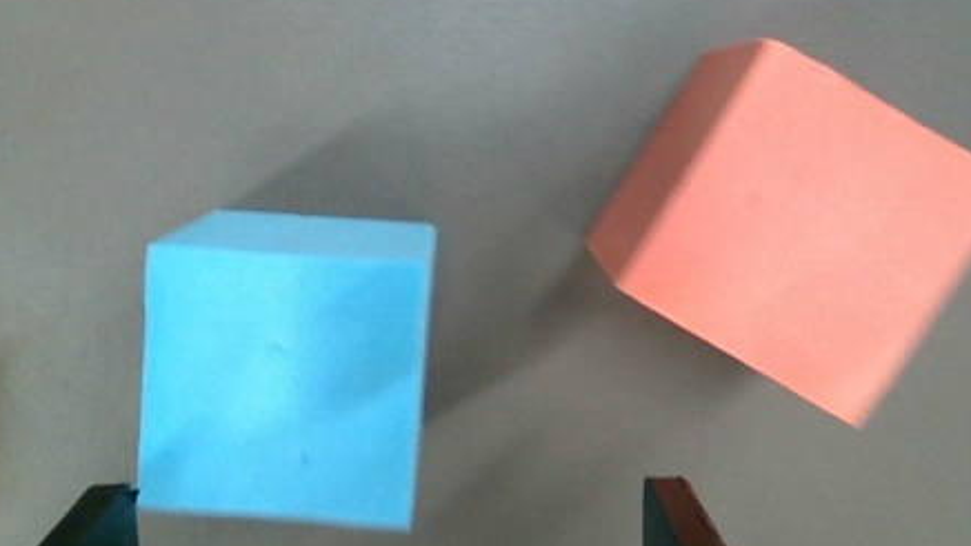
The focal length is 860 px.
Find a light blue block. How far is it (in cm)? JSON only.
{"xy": [287, 322], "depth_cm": 17.3}
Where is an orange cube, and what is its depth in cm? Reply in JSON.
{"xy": [789, 218], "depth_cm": 18.0}
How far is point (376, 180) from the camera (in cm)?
23.7
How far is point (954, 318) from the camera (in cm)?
23.8
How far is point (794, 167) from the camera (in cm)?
17.9
